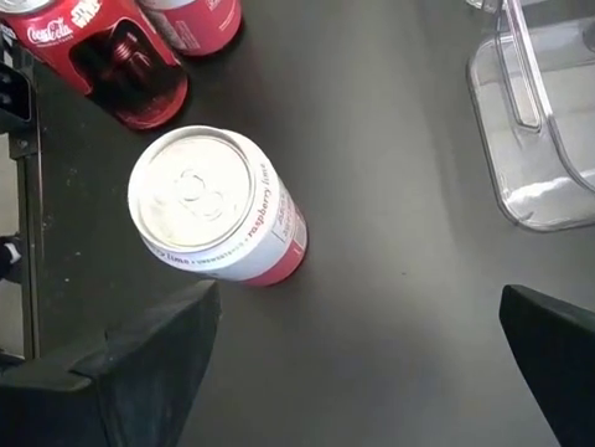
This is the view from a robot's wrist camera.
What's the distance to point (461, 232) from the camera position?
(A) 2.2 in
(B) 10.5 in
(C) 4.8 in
(B) 10.5 in
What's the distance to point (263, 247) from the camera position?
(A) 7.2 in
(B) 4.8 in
(A) 7.2 in
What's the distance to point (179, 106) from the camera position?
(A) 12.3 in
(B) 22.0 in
(A) 12.3 in
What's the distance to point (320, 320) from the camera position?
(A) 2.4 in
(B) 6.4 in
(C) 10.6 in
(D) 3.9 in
(C) 10.6 in
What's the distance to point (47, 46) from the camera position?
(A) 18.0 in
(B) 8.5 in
(B) 8.5 in
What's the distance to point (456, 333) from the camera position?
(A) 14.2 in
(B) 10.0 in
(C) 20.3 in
(B) 10.0 in
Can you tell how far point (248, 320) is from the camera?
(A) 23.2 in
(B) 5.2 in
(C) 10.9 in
(C) 10.9 in
